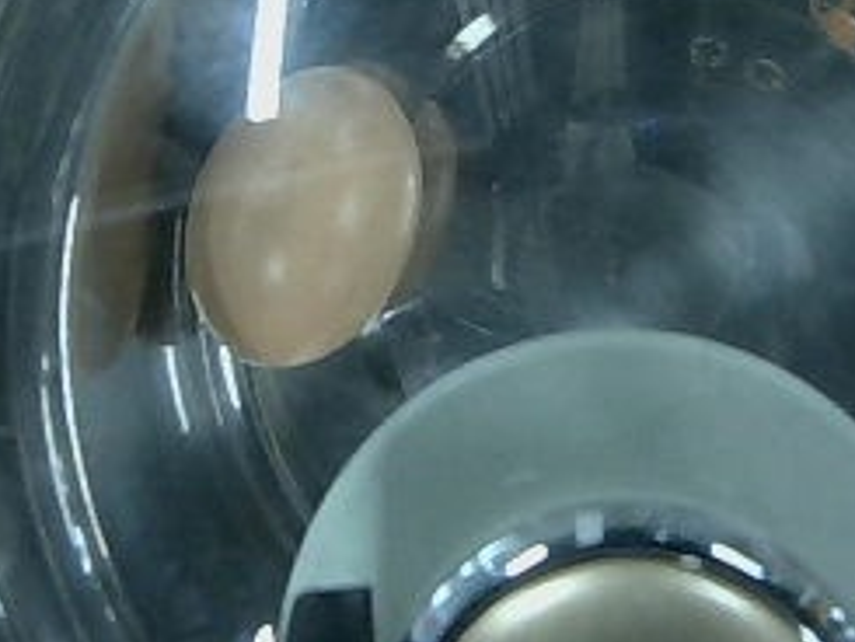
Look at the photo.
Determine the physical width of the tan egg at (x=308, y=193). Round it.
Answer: Probably around 4 centimetres.
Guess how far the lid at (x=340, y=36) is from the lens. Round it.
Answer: It's roughly 25 centimetres from the lens.
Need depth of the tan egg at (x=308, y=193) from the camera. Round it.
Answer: I'd estimate 26 centimetres.
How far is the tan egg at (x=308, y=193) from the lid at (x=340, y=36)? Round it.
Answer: Best guess: 3 centimetres.
